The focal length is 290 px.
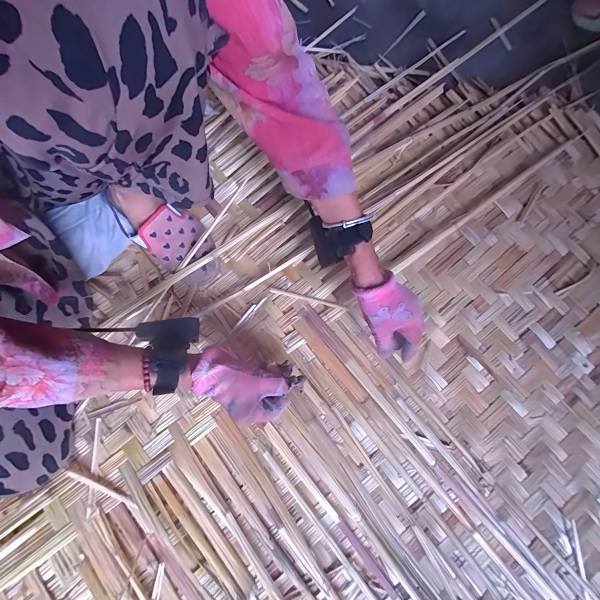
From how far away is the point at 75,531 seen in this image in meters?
0.398

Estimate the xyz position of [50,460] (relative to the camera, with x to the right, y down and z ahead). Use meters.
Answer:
(-0.317, 0.204, 0.374)

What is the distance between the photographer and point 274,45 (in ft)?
0.791

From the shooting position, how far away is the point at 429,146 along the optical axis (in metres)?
0.553

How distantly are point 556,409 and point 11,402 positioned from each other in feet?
2.227

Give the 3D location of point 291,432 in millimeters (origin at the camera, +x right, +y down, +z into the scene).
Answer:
(-11, 176, 391)

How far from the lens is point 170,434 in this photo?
43.5 cm

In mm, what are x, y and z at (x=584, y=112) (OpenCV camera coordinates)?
(565, -372, 584)

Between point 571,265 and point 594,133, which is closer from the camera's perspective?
point 571,265

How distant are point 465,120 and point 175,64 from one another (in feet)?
2.013

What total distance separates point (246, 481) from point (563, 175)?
768 mm

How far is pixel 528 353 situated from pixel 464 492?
0.776 ft

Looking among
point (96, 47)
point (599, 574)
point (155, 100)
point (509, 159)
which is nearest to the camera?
point (96, 47)

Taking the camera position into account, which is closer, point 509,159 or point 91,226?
point 91,226

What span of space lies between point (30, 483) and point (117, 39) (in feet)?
1.600

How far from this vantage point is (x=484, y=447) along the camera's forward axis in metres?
0.445

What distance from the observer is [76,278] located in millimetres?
405

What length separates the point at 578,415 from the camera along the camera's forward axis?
456mm

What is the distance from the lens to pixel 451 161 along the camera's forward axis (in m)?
0.526

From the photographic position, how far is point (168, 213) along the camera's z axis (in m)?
0.446

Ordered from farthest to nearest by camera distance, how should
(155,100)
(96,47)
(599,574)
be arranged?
1. (599,574)
2. (155,100)
3. (96,47)

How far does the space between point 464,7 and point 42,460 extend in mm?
1162

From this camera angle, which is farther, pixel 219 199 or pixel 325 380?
pixel 219 199
